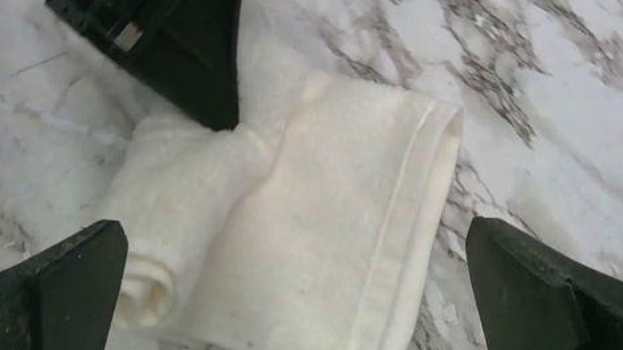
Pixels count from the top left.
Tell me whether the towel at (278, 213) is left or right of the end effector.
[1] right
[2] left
2
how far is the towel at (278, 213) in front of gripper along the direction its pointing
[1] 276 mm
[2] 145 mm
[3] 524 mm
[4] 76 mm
4
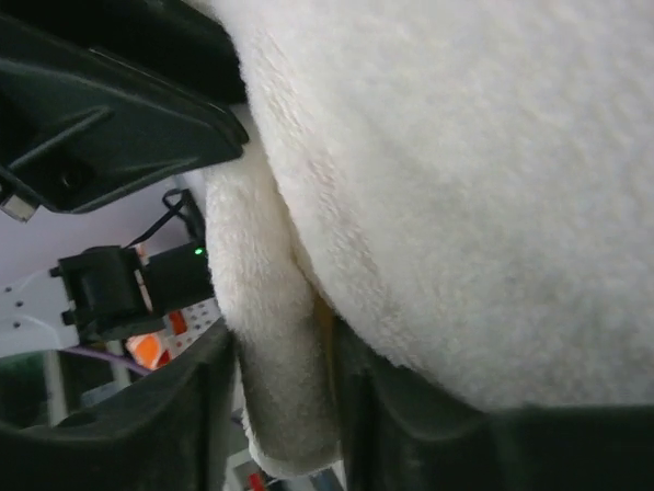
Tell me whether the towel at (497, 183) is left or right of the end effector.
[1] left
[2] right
2
